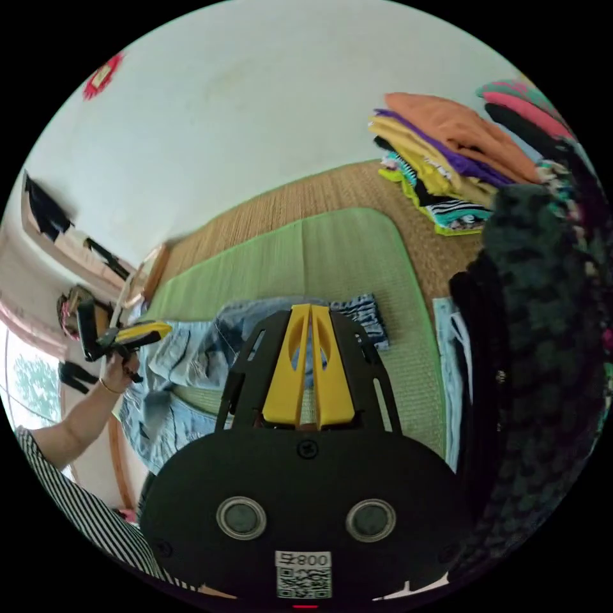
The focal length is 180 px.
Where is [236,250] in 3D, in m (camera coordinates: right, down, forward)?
(-0.237, -0.197, 0.539)

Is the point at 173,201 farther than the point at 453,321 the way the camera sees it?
Yes

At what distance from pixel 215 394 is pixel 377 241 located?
51.4 centimetres

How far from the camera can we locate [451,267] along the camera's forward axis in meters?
0.283

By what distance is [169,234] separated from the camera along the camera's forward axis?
772 mm

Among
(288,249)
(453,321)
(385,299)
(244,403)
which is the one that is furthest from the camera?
(288,249)

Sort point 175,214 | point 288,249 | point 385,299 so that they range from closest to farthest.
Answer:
point 385,299, point 288,249, point 175,214

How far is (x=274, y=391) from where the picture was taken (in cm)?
6.7

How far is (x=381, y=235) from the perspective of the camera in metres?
0.366

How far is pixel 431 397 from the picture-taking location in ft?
0.735

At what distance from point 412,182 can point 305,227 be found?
0.297 m

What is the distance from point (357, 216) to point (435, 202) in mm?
204

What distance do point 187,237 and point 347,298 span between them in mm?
935

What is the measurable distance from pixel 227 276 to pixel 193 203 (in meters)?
0.500

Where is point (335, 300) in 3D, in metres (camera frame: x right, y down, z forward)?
(0.051, -0.021, 0.346)

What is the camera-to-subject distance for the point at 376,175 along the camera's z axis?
463 millimetres

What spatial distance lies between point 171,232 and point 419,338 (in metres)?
1.174

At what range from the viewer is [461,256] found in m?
0.282

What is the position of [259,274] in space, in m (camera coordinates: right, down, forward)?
(-0.130, -0.095, 0.454)

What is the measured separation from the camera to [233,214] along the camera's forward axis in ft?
2.173

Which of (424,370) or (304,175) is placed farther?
(304,175)

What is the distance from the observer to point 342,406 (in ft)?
0.207

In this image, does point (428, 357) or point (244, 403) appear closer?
point (244, 403)
